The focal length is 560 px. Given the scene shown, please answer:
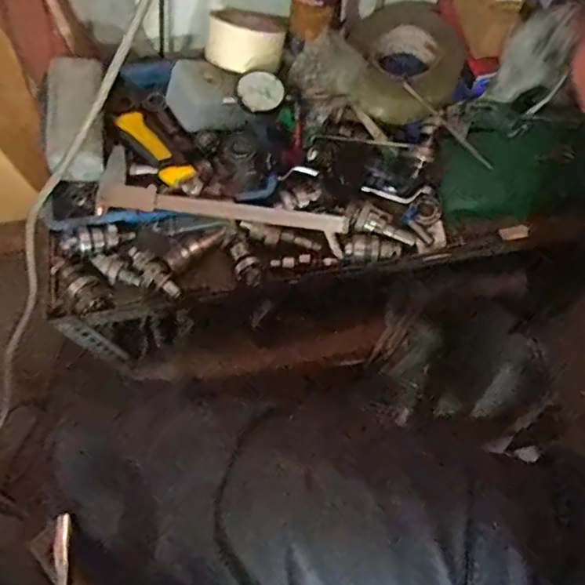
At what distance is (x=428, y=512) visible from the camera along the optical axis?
0.378 m

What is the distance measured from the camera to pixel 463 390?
1063mm

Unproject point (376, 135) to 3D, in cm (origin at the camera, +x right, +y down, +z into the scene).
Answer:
(10.1, -18.8, 67.3)

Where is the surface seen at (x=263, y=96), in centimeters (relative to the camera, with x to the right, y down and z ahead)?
(-3.2, -21.7, 62.3)

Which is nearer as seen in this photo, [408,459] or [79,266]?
[408,459]

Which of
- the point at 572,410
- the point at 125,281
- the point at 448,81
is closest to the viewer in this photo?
the point at 125,281

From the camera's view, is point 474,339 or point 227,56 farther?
point 474,339

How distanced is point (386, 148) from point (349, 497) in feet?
1.428

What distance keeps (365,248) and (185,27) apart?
0.387m

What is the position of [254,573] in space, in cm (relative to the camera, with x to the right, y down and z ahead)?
(-2.4, 18.1, 36.1)

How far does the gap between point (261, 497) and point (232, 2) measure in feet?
1.929

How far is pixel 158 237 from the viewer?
0.651 metres

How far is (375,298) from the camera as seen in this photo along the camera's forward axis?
84.0 cm

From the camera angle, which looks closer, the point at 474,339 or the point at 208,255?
the point at 208,255

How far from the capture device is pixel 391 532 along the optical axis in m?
0.369

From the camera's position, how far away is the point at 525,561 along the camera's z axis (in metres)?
0.370

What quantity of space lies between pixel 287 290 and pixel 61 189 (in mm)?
330

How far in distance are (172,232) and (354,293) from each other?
12.07 inches

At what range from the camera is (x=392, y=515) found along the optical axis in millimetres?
371

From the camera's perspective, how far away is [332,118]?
680mm

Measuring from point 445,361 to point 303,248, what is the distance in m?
0.571

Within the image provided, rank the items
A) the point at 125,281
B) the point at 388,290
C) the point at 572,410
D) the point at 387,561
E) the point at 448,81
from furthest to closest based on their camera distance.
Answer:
the point at 572,410 → the point at 388,290 → the point at 448,81 → the point at 125,281 → the point at 387,561

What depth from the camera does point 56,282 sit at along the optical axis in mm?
616
